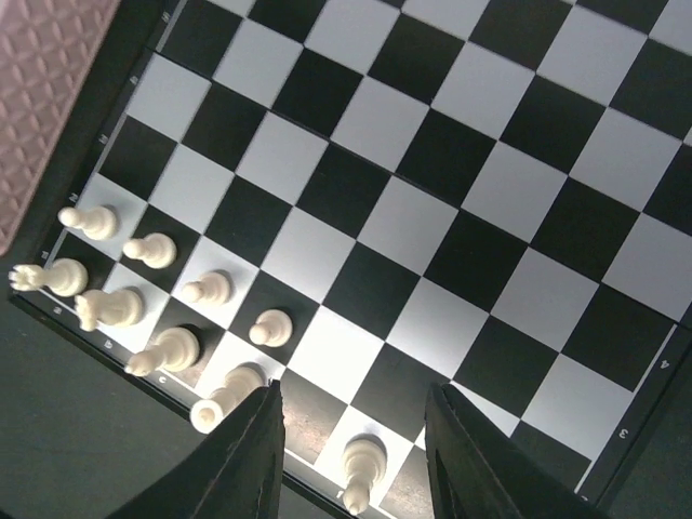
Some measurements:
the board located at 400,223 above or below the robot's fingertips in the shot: Above
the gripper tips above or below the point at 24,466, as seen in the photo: Above
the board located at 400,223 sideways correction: Right: 2.0 cm
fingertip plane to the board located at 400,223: 9.7 cm
